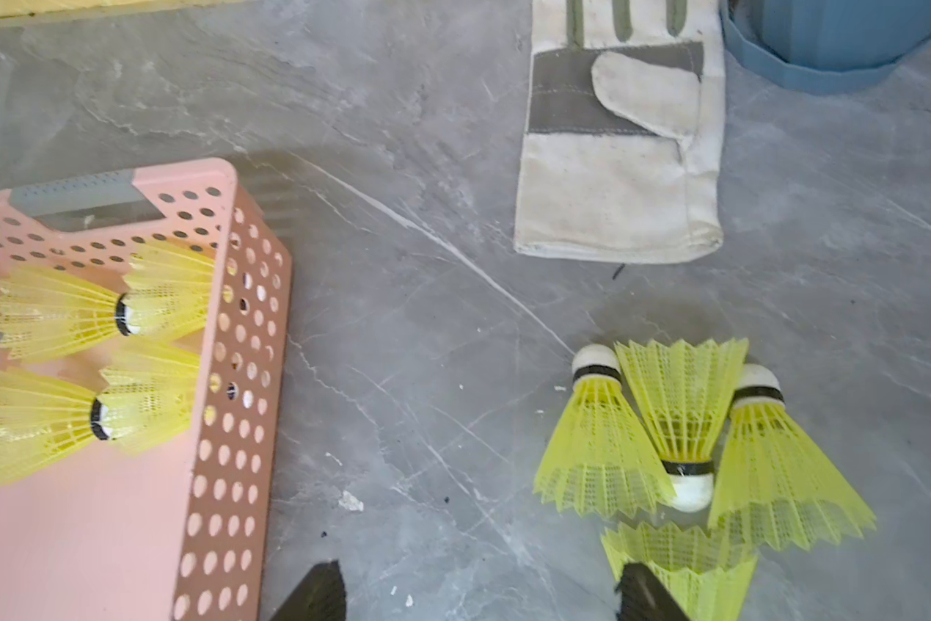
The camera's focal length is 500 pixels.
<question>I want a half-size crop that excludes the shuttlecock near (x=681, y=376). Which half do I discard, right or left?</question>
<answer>right</answer>
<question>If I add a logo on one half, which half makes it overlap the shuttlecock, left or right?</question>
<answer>right</answer>
